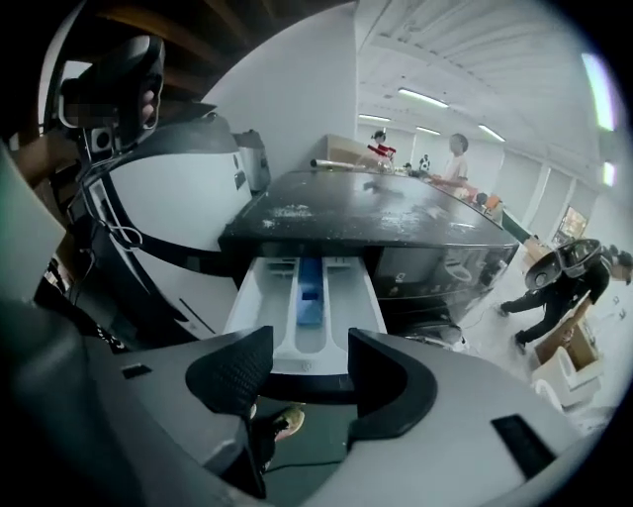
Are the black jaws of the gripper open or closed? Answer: The gripper is open, with a clear gap between its jaws.
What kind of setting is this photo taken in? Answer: A large indoor room with white walls
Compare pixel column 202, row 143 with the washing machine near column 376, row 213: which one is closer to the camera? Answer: washing machine near column 376, row 213
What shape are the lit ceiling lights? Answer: They are long, thin strips.
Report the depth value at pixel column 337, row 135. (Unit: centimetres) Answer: 119.0
